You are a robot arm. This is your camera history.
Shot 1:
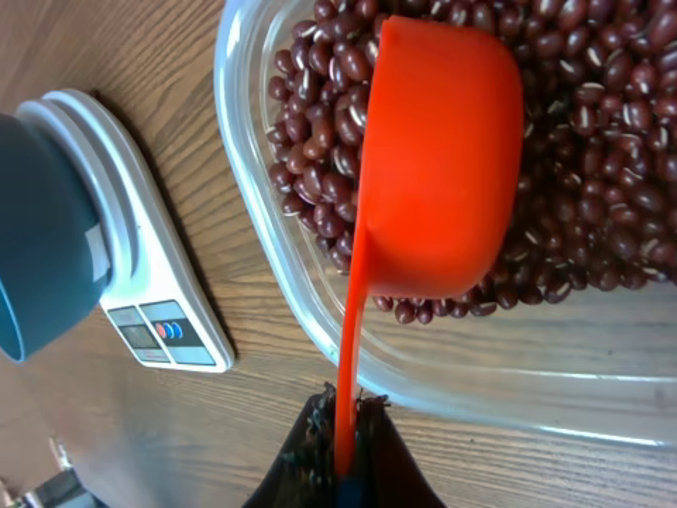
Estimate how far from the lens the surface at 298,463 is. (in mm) 65
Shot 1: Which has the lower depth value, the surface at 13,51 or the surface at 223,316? surface at 223,316
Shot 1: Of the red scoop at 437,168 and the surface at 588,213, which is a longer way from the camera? surface at 588,213
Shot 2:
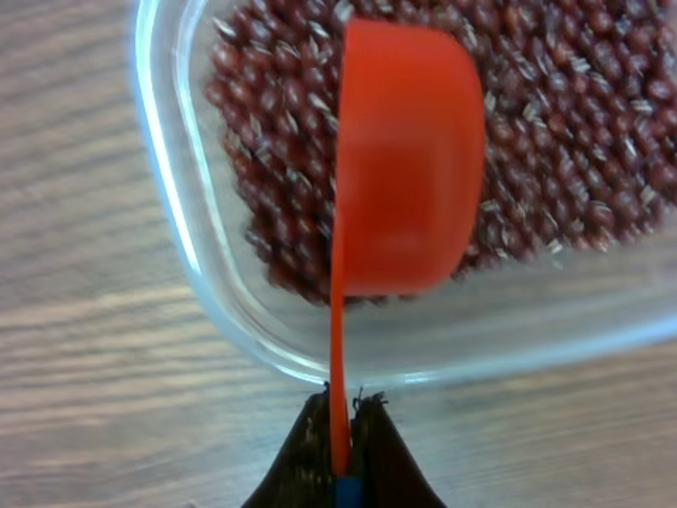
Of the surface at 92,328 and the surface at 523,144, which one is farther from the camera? surface at 92,328
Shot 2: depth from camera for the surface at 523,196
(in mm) 142
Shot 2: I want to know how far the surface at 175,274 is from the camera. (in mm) 182
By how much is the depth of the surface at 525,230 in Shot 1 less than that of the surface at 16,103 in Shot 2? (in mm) 48
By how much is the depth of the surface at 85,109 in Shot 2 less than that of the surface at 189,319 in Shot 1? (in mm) 141
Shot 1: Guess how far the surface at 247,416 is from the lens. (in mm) 355
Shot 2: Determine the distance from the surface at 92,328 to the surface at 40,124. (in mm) 80
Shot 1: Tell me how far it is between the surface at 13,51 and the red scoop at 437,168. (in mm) 446
